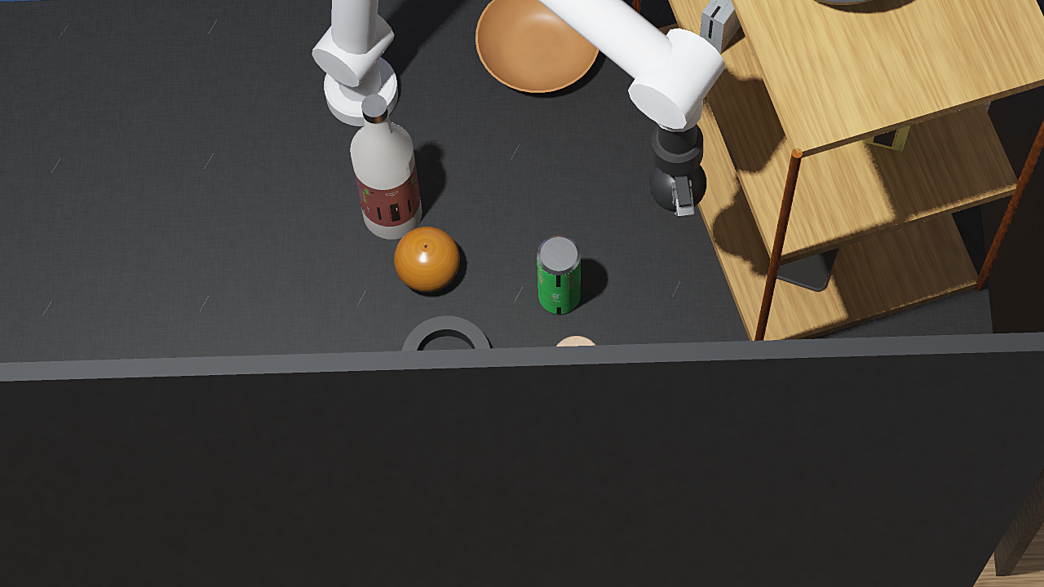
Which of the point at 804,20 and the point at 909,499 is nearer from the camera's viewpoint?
the point at 804,20

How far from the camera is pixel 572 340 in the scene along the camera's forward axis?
2.813 meters

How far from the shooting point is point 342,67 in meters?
2.908

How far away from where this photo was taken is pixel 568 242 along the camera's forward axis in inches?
111.52

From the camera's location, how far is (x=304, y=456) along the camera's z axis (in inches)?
102.18

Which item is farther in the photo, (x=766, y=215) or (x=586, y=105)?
(x=586, y=105)

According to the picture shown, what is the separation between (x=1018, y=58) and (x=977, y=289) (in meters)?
0.577

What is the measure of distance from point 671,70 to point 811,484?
22.67 inches

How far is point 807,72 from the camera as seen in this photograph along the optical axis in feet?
7.919

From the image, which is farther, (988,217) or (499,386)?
(988,217)

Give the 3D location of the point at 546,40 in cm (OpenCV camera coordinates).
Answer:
(3.2, -33.5, 308.6)

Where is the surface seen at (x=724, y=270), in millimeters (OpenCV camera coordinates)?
(256, -29, 2947)

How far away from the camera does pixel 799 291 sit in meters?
2.930

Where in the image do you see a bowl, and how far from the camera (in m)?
(531, 46), 3.083 m

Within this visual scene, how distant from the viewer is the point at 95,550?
291.8 centimetres

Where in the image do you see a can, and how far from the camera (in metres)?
(559, 274), 2.820 metres

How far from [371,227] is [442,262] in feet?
0.420

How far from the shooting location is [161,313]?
116.24 inches

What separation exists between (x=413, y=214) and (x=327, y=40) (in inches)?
9.59
